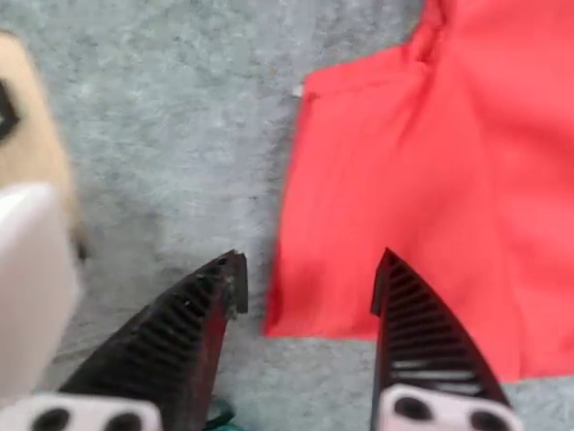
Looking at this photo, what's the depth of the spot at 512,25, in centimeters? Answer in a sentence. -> The camera is separated from the spot at 512,25 by 14.1 centimeters.
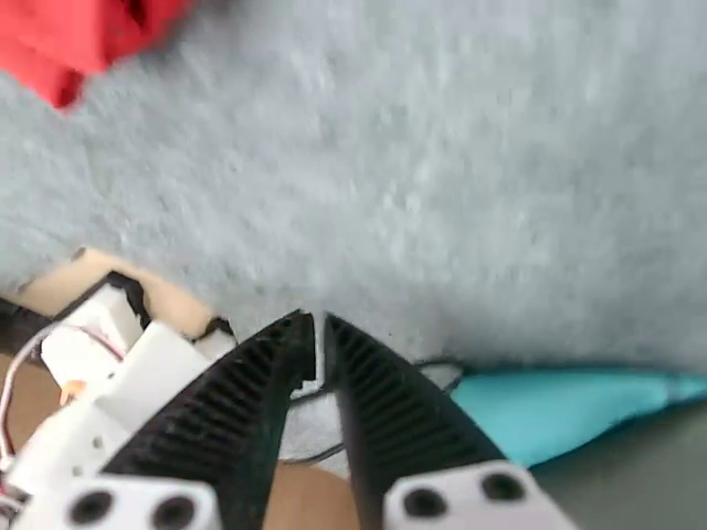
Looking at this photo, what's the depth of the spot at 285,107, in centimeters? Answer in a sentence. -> The camera is separated from the spot at 285,107 by 17.3 centimeters.
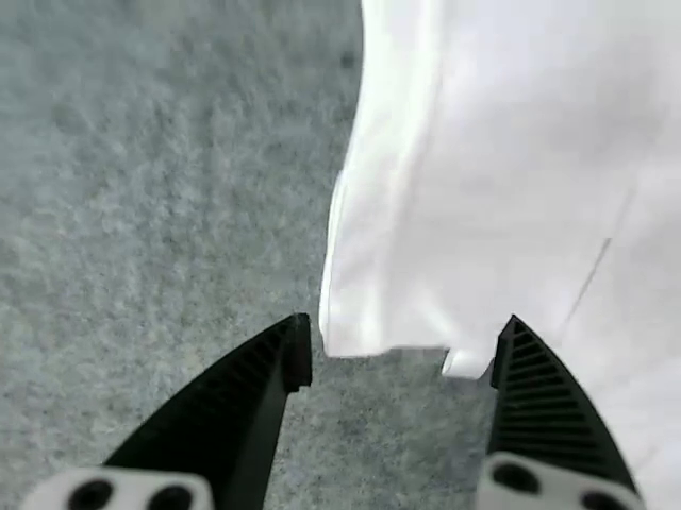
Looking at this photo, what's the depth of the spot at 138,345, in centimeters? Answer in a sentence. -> The camera is separated from the spot at 138,345 by 17.5 centimeters.
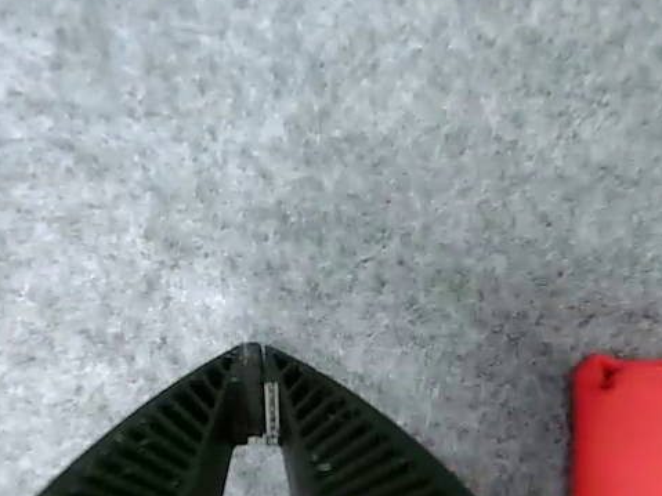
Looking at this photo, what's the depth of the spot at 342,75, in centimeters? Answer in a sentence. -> The camera is separated from the spot at 342,75 by 11.1 centimeters.
